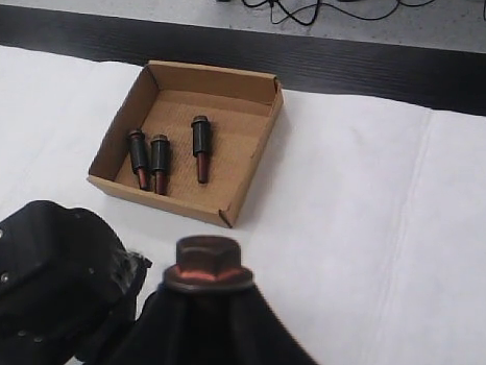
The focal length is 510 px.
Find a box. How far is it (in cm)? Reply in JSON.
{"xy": [186, 106], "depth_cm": 57.1}
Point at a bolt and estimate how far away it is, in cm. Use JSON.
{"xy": [208, 265], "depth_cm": 10.7}
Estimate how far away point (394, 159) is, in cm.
46.9
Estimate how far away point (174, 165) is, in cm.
53.8
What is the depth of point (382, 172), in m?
0.466
